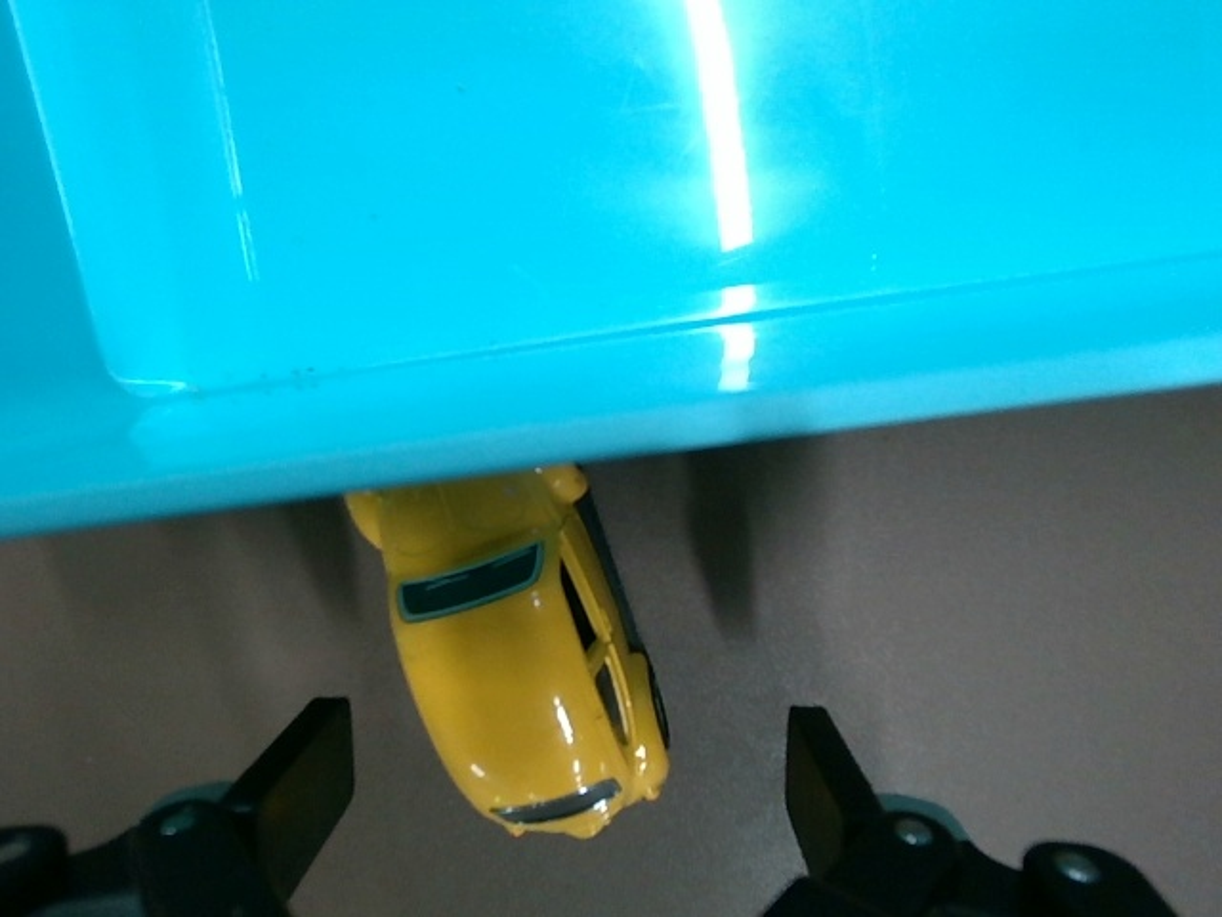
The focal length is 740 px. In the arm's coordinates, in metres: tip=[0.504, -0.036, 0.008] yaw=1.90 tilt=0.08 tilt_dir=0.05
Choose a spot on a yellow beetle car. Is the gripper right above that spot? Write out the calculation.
Yellow beetle car: pixel (527, 669)
Going straight down, the gripper lands at: (570, 746)
Gap right in the picture ≈ -0.005 m
Gap up in the picture ≈ 0.027 m
Picture right, in the arm's axes = (cos(yaw), sin(yaw)) = (cos(1.90), sin(1.90)) = (-0.323, 0.946)
Picture up, in the arm's axes = (-sin(yaw), cos(yaw)) = (-0.946, -0.323)
Move = gap right * picture right + gap up * picture up = -0.005 * (-0.323, 0.946) + 0.027 * (-0.946, -0.323) = (-0.024, -0.013) m
Target = tip + move = (0.504, -0.036) + (-0.024, -0.013) = (0.480, -0.049) m
Distance to move = sqrt((-0.024)^2 + (-0.013)^2) = 0.027 m
Lined up (within 0.02 m)? 0.027 >= 0.02, so no
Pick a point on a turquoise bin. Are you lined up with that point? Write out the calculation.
Turquoise bin: pixel (329, 247)
Going straight down, the gripper lands at: (570, 746)
Gap right in the picture ≈ -0.050 m
Gap up in the picture ≈ 0.110 m
Picture right, in the arm's axes = (cos(yaw), sin(yaw)) = (cos(1.90), sin(1.90)) = (-0.323, 0.946)
Picture up, in the arm's axes = (-sin(yaw), cos(yaw)) = (-0.946, -0.323)
Move = gap right * picture right + gap up * picture up = -0.050 * (-0.323, 0.946) + 0.110 * (-0.946, -0.323) = (-0.088, -0.083) m
Target = tip + move = (0.504, -0.036) + (-0.088, -0.083) = (0.416, -0.119) m
Distance to move = sqrt((-0.088)^2 + (-0.083)^2) = 0.121 m
Lined up (within 0.02 m)? 0.121 >= 0.02, so no
